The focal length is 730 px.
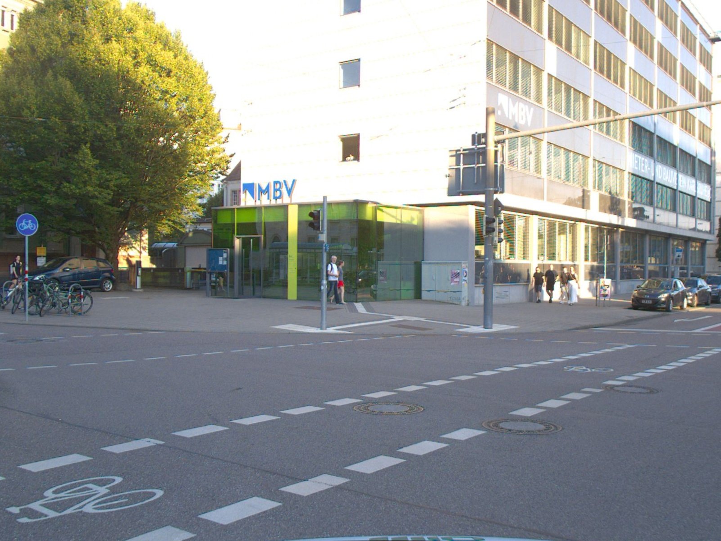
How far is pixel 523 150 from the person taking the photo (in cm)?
3418

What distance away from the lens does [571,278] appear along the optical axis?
112 ft

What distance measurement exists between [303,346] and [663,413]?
884 centimetres

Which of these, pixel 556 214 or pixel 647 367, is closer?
pixel 647 367

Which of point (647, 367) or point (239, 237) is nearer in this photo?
point (647, 367)

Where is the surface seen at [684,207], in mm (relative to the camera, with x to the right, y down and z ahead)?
(27092, -5019, 59861)

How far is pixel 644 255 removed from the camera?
5237 cm

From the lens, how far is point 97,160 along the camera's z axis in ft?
110

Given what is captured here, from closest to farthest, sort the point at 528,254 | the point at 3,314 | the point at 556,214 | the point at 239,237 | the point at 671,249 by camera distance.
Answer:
1. the point at 3,314
2. the point at 239,237
3. the point at 528,254
4. the point at 556,214
5. the point at 671,249

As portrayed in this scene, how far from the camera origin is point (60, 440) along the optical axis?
6.44 m

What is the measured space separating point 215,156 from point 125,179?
4586 mm

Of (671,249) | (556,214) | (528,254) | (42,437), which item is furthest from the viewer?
(671,249)

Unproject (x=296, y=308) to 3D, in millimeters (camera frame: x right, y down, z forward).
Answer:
(-2207, 1260, 25329)

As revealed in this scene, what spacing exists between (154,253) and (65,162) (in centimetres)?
2481

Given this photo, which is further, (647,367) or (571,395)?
(647,367)

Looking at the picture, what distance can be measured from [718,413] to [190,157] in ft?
105

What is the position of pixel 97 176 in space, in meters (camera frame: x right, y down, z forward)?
(-12.04, -4.12, 33.86)

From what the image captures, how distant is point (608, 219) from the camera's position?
43.1 meters

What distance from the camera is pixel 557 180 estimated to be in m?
37.1

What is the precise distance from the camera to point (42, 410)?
7.80 metres

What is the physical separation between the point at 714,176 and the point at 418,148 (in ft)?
158

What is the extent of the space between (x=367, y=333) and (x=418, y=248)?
1359 centimetres

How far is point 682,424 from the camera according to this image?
23.4 ft
